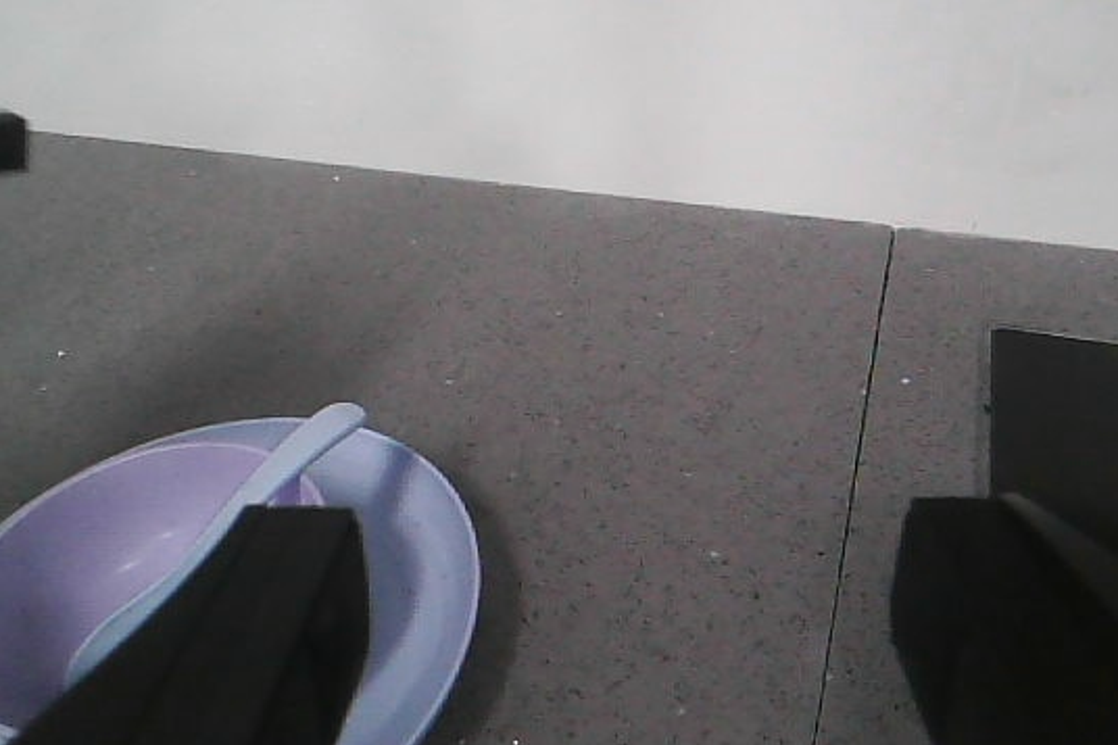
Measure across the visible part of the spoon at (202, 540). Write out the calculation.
Physical size ~ 15.0 cm
Opposite edges: (72, 659), (352, 405)
Size in pixels = sqrt((352 - 72)**2 + (659 - 405)**2) = 378 px
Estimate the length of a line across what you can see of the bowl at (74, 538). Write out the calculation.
Physical size ~ 6.3 cm
Opposite edges: (33, 500), (135, 594)
Size in pixels = sqrt((135 - 33)**2 + (594 - 500)**2) = 139 px
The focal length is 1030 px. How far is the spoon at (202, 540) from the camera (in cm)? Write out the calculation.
Depth = focal length * physical size / size in pixels = 1030 * 15.0 / 378 = 40.9 cm
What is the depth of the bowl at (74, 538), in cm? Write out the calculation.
Depth = focal length * physical size / size in pixels = 1030 * 6.3 / 139 = 46.7 cm
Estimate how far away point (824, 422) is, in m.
0.523
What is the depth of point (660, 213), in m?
0.699
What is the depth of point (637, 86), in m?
0.671
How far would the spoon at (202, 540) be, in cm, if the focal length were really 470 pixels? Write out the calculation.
Depth = focal length * physical size / size in pixels = 470 * 15.0 / 378 = 18.7 cm
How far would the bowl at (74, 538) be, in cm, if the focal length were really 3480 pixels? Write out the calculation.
Depth = focal length * physical size / size in pixels = 3480 * 6.3 / 139 = 157.7 cm
